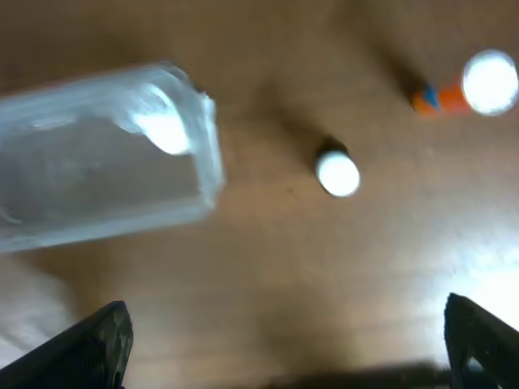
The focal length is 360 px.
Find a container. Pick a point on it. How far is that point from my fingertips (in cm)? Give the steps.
Where the fingertips would meet: pixel (272, 320), depth ~ 9.5 cm
Container: pixel (34, 168), depth ~ 42.8 cm
Ahead = object depth - fingertip depth = 42.8 - 9.5 = 33.3 cm
Right of the fingertips ~ -28.8 cm
Down from the fingertips ~ -6.1 cm
Straight-line distance = sqrt(ahead**2 + right**2 + down**2) = sqrt(33.3**2 + (-28.8)**2 + (-6.1)**2) = 44.4 cm
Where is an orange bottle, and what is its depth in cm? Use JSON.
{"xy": [471, 86], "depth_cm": 23.9}
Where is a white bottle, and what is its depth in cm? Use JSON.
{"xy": [162, 118], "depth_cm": 29.0}
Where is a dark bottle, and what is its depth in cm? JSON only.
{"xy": [337, 172], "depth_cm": 27.9}
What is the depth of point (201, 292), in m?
0.430
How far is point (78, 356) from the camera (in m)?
0.071
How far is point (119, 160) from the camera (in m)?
0.415
